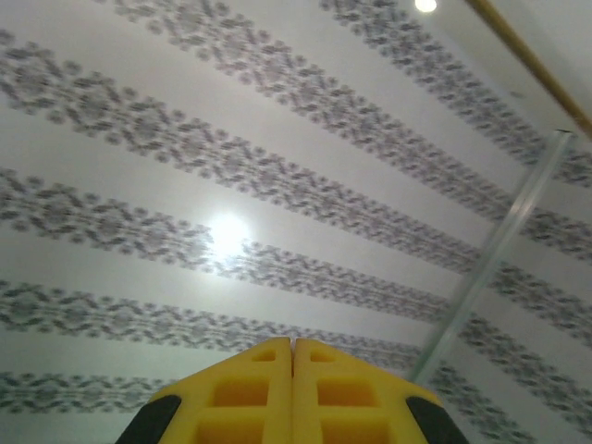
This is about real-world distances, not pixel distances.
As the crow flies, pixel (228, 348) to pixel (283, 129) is 376 millimeters.
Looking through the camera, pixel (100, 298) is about 491 millimeters away.
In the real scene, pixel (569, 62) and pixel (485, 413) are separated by 2697 millimeters, point to point.
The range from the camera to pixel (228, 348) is 622 millimeters.
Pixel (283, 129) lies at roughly 517 millimeters from the camera.
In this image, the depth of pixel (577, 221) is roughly 708 millimeters.
